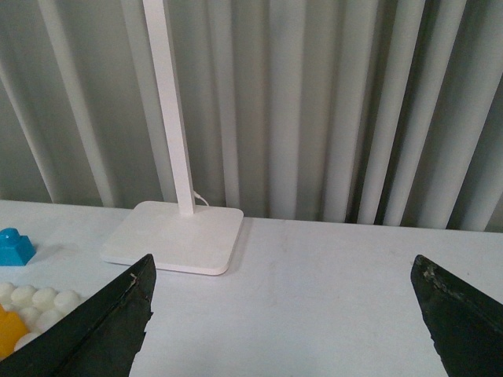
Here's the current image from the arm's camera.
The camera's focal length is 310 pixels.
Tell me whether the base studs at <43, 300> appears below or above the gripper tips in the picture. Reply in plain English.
In the picture, the base studs at <43, 300> is below the gripper tips.
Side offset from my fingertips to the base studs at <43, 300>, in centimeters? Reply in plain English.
Laterally, the base studs at <43, 300> lies away from the gripper tips by 26.0 cm left.
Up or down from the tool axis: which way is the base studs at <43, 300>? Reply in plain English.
In gripper coordinates, pointing straight at the base studs at <43, 300> requires the gripper to move down.
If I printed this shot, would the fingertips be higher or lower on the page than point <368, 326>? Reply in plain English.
In the shot, the fingertips appear higher than point <368, 326>.
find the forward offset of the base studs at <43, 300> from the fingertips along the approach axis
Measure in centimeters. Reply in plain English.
Along the tool axis, the base studs at <43, 300> sits beyond the tool tip by 18.2 cm.
